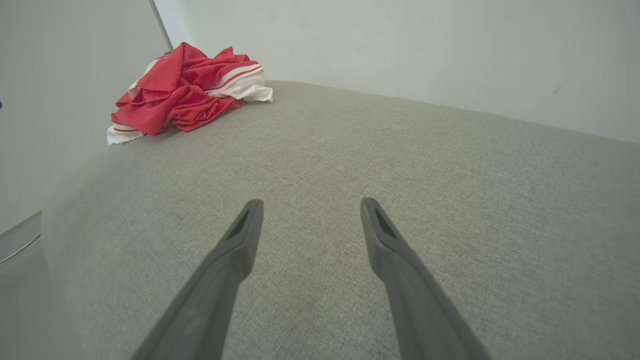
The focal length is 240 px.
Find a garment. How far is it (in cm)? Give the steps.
Location: (185, 92)
Endpoints: (167, 53), (194, 129)
Span in pixels = √((194 - 167)² + (129 - 53)²) = 81 px
Actual span ≈ 12.8 cm
Depth = focal length × actual span / span in pixels = 240 × 12.8 / 81 = 37.9 cm
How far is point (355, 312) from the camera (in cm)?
15.2
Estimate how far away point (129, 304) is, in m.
0.19
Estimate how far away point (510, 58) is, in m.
0.41
